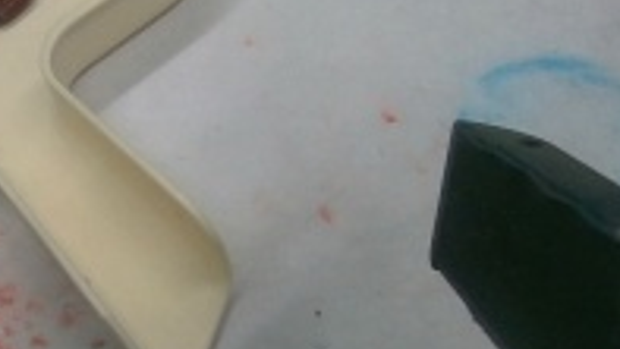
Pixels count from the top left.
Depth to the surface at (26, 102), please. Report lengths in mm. about 169 mm
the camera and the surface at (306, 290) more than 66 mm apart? yes
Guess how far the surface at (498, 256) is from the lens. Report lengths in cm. about 10.2 cm
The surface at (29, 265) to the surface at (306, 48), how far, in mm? about 87 mm
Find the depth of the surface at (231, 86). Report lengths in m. about 0.171 m
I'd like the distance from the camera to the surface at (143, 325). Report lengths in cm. about 13.8 cm
